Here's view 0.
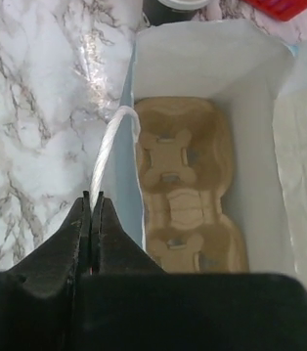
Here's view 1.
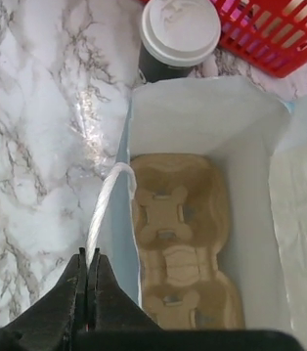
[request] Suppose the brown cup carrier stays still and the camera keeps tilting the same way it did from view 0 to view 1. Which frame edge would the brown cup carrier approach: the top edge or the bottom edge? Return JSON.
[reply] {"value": "the bottom edge"}
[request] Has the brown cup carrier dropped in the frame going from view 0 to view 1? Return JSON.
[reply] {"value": "yes"}
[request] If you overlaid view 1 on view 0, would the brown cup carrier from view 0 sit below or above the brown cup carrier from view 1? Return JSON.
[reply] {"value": "above"}
